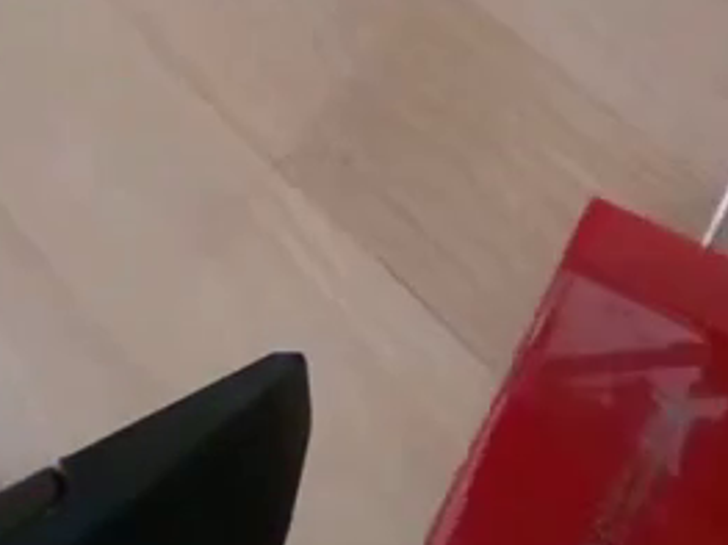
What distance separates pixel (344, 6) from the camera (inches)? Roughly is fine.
I'd say 7 in.
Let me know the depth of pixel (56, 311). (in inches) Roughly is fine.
It's about 8 in away.
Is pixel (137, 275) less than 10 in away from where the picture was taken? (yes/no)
Yes.
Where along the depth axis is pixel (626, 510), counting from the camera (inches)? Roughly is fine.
Maybe 4 in.
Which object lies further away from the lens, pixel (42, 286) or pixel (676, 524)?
It would be pixel (42, 286).
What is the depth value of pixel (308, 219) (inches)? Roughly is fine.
Roughly 7 in from the viewpoint.
